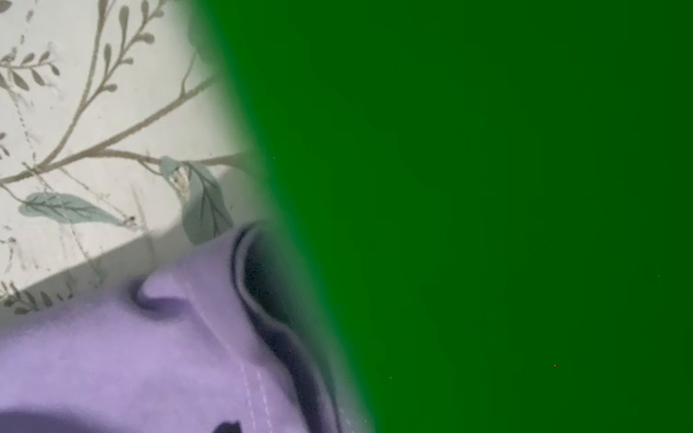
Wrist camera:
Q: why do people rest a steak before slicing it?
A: Resting lets the juices settle back into the meat so fewer run out when it's cut.
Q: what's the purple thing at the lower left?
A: It's a piece of purple fabric, probably part of a garment, with stitching along its folded edge.
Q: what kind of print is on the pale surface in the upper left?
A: It has a botanical print of brown branches and grey-green leaves.
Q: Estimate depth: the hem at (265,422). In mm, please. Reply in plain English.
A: Around 121 millimetres.
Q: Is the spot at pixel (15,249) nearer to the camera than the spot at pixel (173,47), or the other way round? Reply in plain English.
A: The spot at pixel (173,47) is closer to the camera.
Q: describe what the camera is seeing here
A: A purple piece of cloth lies on a pale surface with a leafy branch print, while a large blurry-edged green area covers the right side of the view.
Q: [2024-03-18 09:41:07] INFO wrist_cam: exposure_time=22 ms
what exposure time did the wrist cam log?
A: 22 ms
